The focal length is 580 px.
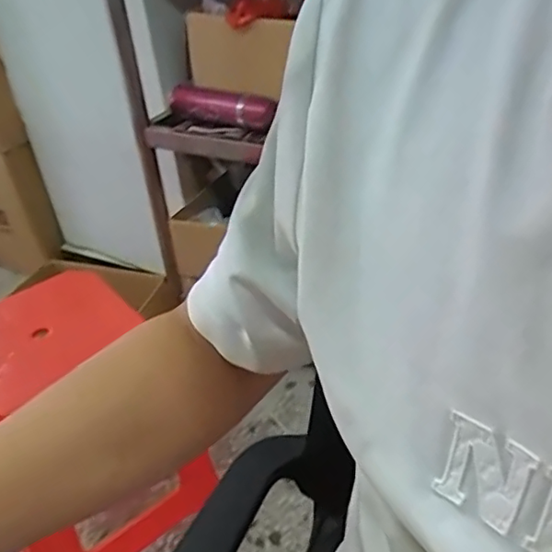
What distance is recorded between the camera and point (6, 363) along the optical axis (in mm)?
878

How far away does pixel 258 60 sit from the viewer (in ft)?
4.08

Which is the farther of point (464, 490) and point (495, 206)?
point (464, 490)

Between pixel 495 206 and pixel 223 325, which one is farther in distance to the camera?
pixel 223 325

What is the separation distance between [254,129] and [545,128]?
968 millimetres

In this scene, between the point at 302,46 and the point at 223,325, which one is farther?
the point at 223,325

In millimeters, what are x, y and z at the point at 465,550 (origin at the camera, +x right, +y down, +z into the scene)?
(69, 101, 212)

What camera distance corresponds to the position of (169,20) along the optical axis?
1.28 m

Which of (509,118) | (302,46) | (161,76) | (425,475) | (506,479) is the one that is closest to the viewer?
(509,118)

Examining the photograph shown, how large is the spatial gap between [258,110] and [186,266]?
0.39 m

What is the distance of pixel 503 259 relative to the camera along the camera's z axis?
0.18 m

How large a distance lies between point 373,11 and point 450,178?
0.08m

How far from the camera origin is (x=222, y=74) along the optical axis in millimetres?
1203

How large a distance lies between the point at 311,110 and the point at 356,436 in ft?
0.44

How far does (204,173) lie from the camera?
1442mm

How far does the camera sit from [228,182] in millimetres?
1338

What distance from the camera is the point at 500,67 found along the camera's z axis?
0.18m

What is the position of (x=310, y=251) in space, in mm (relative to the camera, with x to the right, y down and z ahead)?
(14, -10, 233)

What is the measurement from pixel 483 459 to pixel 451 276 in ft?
0.22

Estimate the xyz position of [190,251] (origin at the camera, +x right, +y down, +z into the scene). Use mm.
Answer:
(-188, -54, 1273)

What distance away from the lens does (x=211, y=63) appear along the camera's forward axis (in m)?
1.17

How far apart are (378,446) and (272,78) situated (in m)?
1.16

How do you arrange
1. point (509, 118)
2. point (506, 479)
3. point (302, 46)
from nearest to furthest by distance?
point (509, 118), point (506, 479), point (302, 46)
